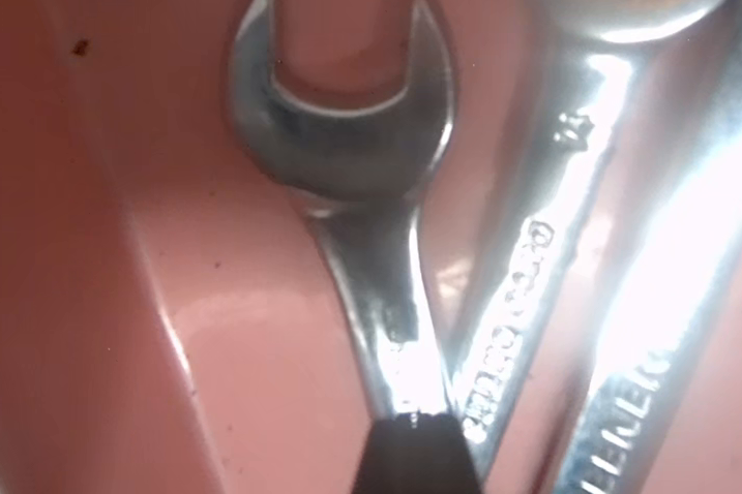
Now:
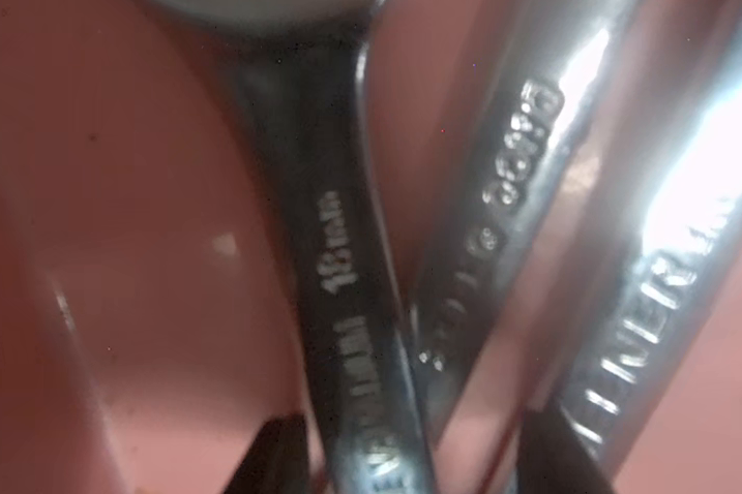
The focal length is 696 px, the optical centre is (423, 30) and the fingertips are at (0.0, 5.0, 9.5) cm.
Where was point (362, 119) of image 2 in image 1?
[415, 253]
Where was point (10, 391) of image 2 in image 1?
[160, 452]
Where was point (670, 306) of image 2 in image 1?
[650, 388]
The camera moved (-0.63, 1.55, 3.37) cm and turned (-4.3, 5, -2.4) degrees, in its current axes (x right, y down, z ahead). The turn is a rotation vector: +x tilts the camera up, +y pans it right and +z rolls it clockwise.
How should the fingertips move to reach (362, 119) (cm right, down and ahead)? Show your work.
In image 1: (415, 253)
Lens distortion: small, but non-square pixels can throw off triangulation
Depth ≈ 8.0 cm
Right of the camera = (x - centre x) * depth / focal length = (362 - 423) * 8.0 / 696 = -0.7 cm
Down from the camera = (y - centre y) * depth / focal length = (119 - 30) * 8.0 / 696 = 1.0 cm
From the fingertips = (right, down, depth) - fingertips = (-0.7, 1.0, 8.0) - (0.0, 5.0, 9.5) = (-0.7, -4.0, -1.5) cm
Would closing now pinch that exact spot? no
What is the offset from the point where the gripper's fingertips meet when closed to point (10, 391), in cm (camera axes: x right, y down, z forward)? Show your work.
In image 1: (160, 452)
Lens distortion: small
Without the rotation = (160, 452) rotated by (4.3, -5, 2.4) degrees = (84, 385)
Disparity in x = 84 - 10 = 74 px
Pixels from centre = 84 - 423 = -339 px
Depth = (focal length * move right - pixels from centre * move ahead) / disparity = (696 * (-0.63) - (-339) * 3.37) / 74 = (-438.48 - (-1142.43)) / 74 = 703.95 / 74 = 9.5 cm
Right of the camera ≈ -5.6 cm
Down from the camera ≈ 4.6 cm
From the fingertips = (right, down, depth) - fingertips = (-5.6, 4.6, 9.5) - (0.0, 5.0, 9.5) = (-5.6, -0.4, 0.0) cm
Would closing now pinch that exact spot? no
